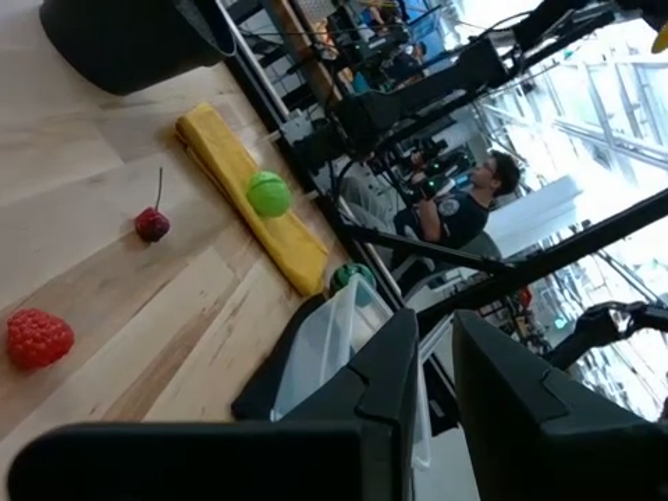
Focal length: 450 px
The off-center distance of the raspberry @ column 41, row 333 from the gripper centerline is 175 mm to the left.
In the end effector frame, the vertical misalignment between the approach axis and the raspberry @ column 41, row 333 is 48 mm down.
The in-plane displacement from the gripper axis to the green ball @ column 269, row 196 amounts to 157 mm to the left and 54 mm down.
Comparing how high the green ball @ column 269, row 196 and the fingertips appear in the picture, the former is higher.
